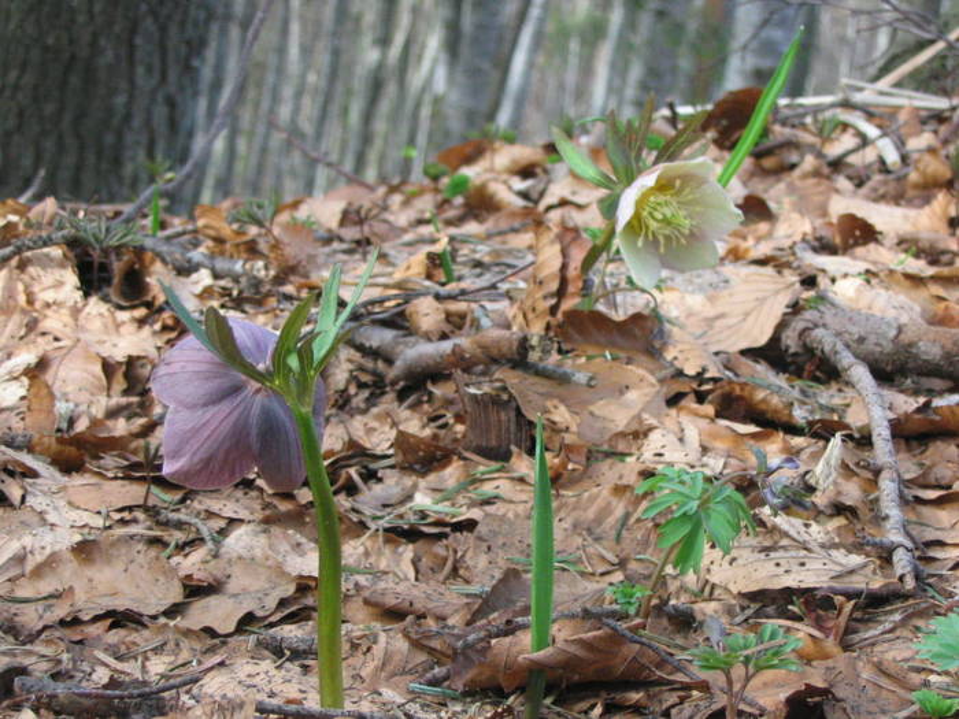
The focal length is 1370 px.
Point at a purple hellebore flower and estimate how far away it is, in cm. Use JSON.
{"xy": [228, 417], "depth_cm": 46.2}
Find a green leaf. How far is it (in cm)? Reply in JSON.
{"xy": [541, 548], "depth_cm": 46.0}
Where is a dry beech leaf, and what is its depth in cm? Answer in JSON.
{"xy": [789, 560], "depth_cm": 58.7}
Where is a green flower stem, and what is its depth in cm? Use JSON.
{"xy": [326, 566], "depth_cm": 45.3}
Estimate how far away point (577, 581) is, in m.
0.59
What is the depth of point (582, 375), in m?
0.73
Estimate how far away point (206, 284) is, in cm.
89.0
